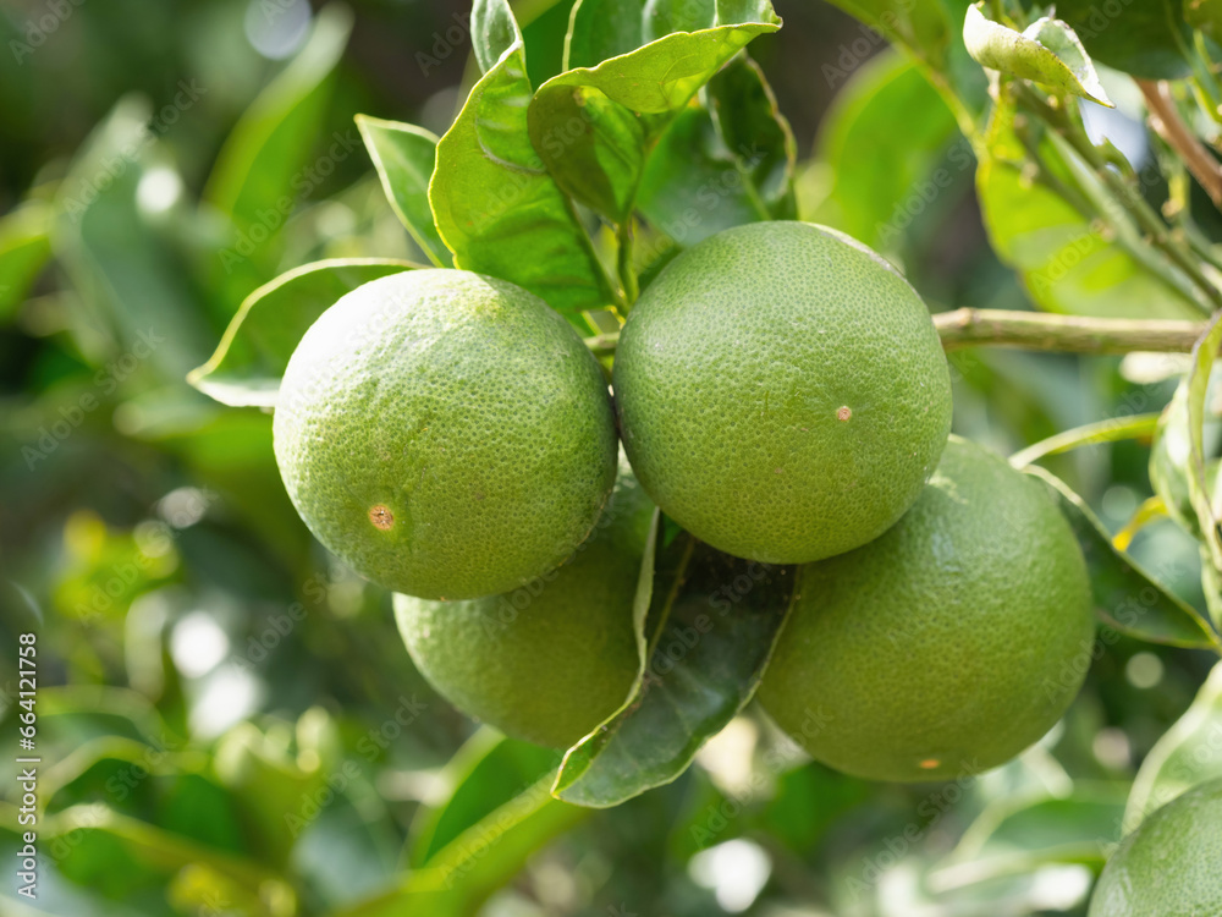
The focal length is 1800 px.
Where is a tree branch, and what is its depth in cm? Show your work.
Location: (1030, 334)
Opposite edges: (585, 339), (1201, 329)
Span in the image = √((1201 − 585)² + (339 − 329)²) = 616 px
Real span ≈ 12.6 cm
Depth = focal length × real span / span in the image = 1800 × 12.6 / 616 = 36.8 cm
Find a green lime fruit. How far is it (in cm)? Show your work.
Location: (940, 632)
Opposite edges: (813, 754), (1060, 515)
Span in the image = √((1060 − 813)² + (754 − 515)²) = 344 px
Real span ≈ 6.6 cm
Depth = focal length × real span / span in the image = 1800 × 6.6 / 344 = 34.5 cm
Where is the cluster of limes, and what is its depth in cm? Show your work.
Location: (733, 460)
Opposite edges: (281, 393), (1088, 600)
Span in the image = √((1088 − 281)² + (600 − 393)²) = 833 px
Real span ≈ 14.9 cm
Depth = focal length × real span / span in the image = 1800 × 14.9 / 833 = 32.2 cm
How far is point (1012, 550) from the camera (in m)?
0.346
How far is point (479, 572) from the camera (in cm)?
31.6
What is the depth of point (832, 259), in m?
0.322
